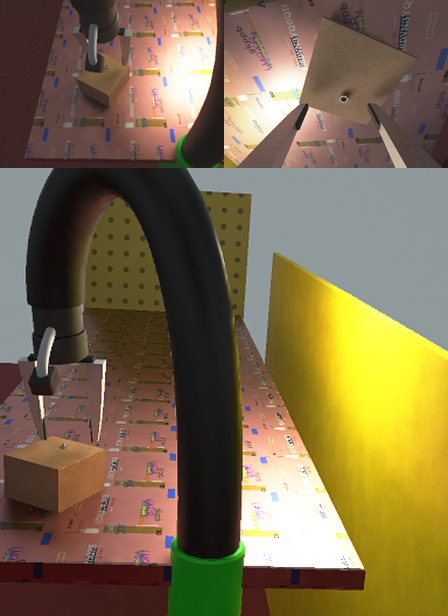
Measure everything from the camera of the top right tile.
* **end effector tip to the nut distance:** 10 millimeters
